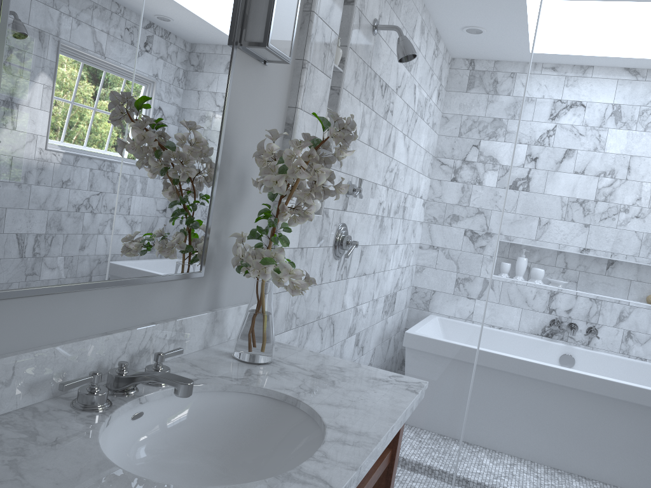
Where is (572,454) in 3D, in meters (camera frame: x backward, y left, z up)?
(-4.24, -1.86, -1.59)

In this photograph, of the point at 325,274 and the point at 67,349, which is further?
the point at 325,274

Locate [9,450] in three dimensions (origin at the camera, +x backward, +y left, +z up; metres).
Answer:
(-0.92, 0.51, -0.34)

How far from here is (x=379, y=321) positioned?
17.5ft

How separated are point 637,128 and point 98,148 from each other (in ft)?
19.7

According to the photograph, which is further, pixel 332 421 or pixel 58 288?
pixel 332 421

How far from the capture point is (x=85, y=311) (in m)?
1.22

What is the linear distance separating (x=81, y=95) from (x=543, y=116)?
5980mm

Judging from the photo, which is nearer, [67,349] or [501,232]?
[67,349]

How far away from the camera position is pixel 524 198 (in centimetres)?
593

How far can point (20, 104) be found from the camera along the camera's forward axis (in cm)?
95

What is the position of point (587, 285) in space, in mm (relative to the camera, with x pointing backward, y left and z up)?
(-5443, -2532, -402)

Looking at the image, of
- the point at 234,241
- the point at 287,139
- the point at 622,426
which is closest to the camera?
the point at 234,241

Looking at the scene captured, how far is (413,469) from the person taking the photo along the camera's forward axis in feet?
14.2

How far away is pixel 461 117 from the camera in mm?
6572

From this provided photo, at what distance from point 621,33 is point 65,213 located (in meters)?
6.53

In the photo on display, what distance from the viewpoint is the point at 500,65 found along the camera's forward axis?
6.60 meters

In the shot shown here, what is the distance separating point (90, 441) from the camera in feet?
3.25

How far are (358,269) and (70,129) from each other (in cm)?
417

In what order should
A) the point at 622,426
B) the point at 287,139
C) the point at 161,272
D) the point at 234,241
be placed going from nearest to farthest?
the point at 161,272 < the point at 234,241 < the point at 287,139 < the point at 622,426

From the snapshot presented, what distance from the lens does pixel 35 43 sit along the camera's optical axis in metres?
0.96

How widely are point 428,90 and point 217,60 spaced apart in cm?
529

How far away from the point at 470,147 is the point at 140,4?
5633mm
